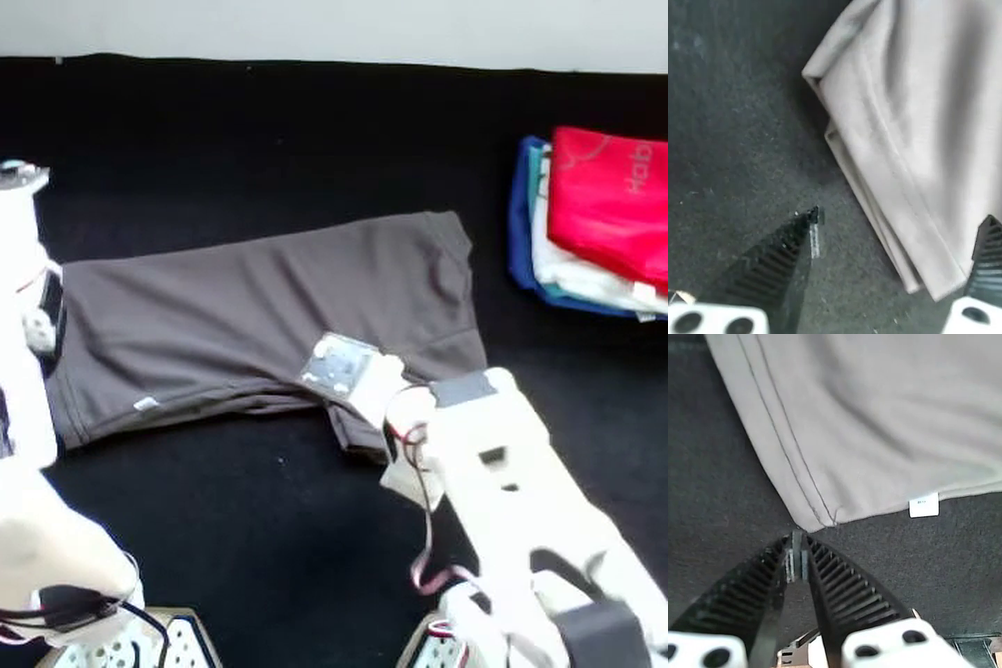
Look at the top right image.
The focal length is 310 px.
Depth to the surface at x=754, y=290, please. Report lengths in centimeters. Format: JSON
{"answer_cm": 8.6}

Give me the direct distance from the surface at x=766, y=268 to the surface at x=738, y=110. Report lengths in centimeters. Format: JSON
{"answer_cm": 6.3}

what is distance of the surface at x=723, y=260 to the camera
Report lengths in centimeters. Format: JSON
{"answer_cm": 15.3}

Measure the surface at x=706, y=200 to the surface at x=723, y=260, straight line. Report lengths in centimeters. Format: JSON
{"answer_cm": 3.3}

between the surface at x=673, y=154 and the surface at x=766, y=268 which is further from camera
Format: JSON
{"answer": "surface at x=673, y=154"}

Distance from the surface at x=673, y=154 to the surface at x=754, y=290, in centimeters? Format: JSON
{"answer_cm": 7.5}

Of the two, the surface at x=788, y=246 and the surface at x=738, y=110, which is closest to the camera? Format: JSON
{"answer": "surface at x=788, y=246"}

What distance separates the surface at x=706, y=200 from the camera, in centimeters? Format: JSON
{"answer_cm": 14.1}

